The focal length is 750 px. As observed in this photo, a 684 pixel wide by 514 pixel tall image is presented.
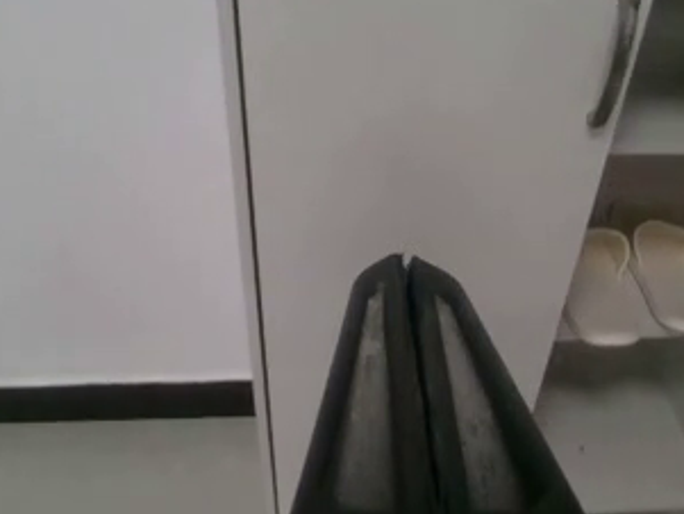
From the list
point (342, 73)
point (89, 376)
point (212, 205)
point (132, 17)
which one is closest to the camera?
point (342, 73)

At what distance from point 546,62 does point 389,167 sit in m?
0.122

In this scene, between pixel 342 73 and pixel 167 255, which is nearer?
pixel 342 73

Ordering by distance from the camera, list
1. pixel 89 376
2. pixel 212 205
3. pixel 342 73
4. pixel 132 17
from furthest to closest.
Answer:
pixel 89 376 → pixel 212 205 → pixel 132 17 → pixel 342 73

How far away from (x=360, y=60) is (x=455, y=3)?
0.066 metres

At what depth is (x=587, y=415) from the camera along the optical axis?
0.962m

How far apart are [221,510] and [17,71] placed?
607 millimetres

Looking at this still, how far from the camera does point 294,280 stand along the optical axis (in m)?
0.582

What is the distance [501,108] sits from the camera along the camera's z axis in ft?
1.666

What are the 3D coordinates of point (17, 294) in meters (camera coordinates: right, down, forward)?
(-0.421, 0.049, 0.964)

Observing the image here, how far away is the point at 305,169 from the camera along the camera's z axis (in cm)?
52.2

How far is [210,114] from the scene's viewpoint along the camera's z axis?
2.674 ft

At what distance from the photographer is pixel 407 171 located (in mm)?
533

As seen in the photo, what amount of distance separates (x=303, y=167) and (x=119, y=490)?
69.6 centimetres

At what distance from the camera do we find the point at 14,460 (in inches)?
41.43

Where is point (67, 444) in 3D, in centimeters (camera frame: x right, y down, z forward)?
(-40.3, 27.4, 107.5)

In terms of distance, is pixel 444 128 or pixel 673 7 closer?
pixel 444 128

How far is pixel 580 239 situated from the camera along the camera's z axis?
0.588 meters

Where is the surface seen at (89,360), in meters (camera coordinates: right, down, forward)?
(-0.357, 0.146, 1.045)

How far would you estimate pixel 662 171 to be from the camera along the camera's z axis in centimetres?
90.9

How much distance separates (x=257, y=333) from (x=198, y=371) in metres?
0.502

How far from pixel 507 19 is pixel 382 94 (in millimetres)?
89

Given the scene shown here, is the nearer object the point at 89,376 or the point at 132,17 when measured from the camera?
the point at 132,17
